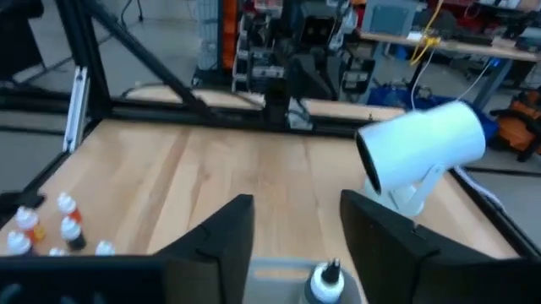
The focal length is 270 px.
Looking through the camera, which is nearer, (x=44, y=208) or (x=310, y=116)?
(x=44, y=208)

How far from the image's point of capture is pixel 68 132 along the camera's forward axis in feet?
1.573

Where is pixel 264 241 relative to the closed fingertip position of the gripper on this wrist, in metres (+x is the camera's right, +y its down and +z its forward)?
(-0.021, 0.103, 0.267)

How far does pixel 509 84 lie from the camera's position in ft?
10.202

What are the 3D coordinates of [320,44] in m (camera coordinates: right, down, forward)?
(0.067, -0.149, 0.371)

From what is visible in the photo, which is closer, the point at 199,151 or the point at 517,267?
the point at 517,267

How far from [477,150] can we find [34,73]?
10.354 feet

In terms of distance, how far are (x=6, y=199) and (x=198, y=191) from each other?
0.827ft

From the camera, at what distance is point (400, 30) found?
1.935 m

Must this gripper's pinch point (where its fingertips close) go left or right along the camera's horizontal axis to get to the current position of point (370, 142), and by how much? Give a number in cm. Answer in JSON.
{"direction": "right", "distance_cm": 13.0}

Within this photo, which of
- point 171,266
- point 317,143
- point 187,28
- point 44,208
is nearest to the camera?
point 171,266

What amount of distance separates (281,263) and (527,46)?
315.8 cm

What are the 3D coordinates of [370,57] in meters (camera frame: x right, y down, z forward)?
(0.142, -0.138, 0.392)

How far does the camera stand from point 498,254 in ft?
1.334

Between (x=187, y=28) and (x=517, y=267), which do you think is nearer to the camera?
(x=517, y=267)

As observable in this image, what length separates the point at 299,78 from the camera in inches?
13.77

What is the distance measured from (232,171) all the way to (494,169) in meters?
2.390

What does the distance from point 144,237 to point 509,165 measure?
2.748 meters

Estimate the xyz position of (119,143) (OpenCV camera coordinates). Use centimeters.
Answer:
(-28.2, -1.9, 50.5)

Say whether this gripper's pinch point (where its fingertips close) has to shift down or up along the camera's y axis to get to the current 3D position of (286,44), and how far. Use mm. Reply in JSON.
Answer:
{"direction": "up", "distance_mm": 171}

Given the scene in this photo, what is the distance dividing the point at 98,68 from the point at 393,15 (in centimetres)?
198.3

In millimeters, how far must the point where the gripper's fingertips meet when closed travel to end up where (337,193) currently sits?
378

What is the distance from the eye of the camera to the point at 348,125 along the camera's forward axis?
62.9 centimetres

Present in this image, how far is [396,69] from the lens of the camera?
3.277m

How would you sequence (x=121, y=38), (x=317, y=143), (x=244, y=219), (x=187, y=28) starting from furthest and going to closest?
(x=187, y=28), (x=317, y=143), (x=121, y=38), (x=244, y=219)

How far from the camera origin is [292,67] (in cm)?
35.4

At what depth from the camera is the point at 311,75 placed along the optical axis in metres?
0.331
